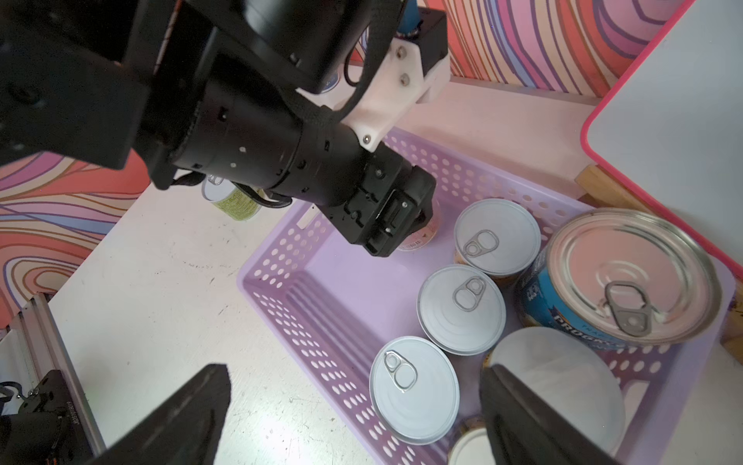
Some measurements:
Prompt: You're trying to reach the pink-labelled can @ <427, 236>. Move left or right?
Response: Right.

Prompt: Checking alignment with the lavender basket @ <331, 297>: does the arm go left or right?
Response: Left.

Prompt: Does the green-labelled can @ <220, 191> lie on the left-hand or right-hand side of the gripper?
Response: Left.

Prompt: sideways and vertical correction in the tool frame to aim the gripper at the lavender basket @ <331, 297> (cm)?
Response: Left: 3.9 cm / down: 14.0 cm.

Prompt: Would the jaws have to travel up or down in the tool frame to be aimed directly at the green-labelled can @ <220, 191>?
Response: Down.

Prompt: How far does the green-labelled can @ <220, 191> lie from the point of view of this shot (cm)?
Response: Approx. 40.9 cm.

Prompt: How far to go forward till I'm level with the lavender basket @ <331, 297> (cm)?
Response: Approx. 21.0 cm.

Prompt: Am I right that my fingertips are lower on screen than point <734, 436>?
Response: No.

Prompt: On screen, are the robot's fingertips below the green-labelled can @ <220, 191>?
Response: Yes.

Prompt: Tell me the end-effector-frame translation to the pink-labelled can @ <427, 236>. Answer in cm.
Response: Right: 7.8 cm / down: 5.3 cm / forward: 20.9 cm.

